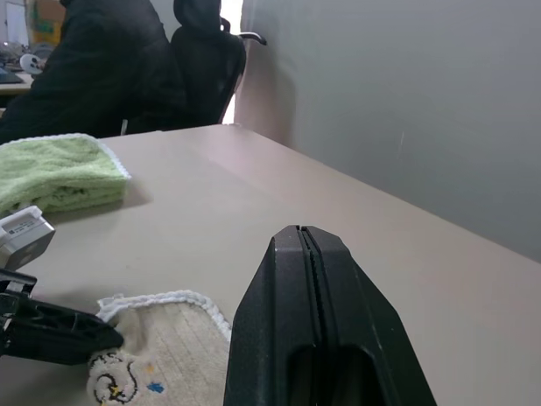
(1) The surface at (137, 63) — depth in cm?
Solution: 80.0 cm.
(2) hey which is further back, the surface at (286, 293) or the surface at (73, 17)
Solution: The surface at (73, 17).
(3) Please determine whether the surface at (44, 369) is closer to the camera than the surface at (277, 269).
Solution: No.
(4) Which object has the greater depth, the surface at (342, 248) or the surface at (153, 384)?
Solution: The surface at (153, 384).
